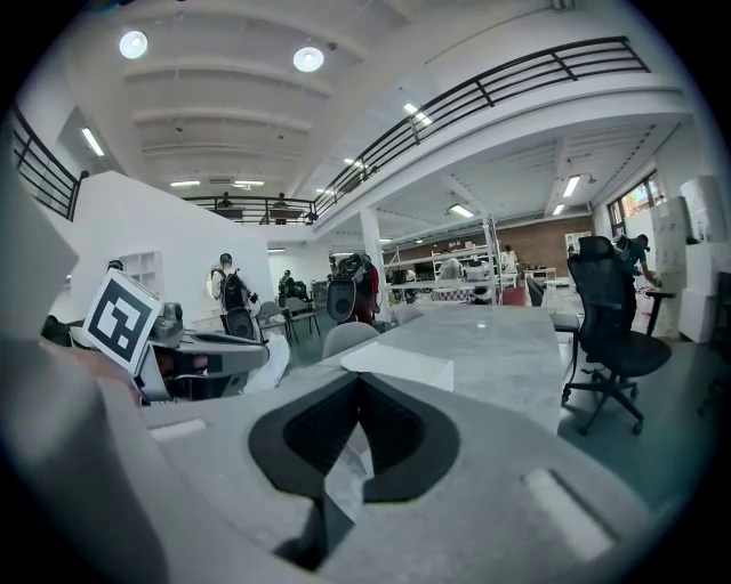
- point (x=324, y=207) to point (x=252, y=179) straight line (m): 2.9
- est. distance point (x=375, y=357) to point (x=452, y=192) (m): 3.9
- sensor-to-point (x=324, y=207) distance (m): 4.9
